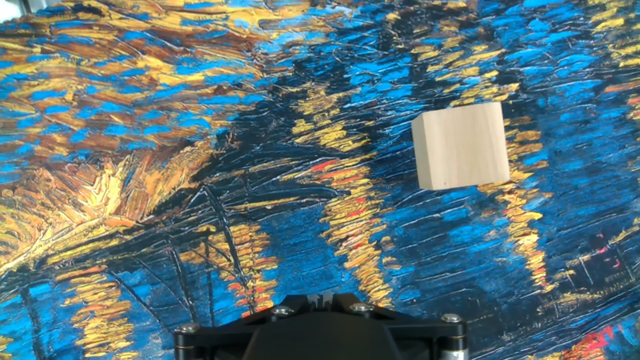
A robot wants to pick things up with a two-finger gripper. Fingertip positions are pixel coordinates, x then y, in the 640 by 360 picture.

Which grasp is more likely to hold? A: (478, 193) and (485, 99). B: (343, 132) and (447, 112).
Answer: A

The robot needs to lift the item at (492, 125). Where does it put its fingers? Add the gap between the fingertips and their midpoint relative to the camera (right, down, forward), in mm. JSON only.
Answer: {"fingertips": [[463, 97], [470, 197]], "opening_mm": 82, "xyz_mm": [118, -32, 373]}

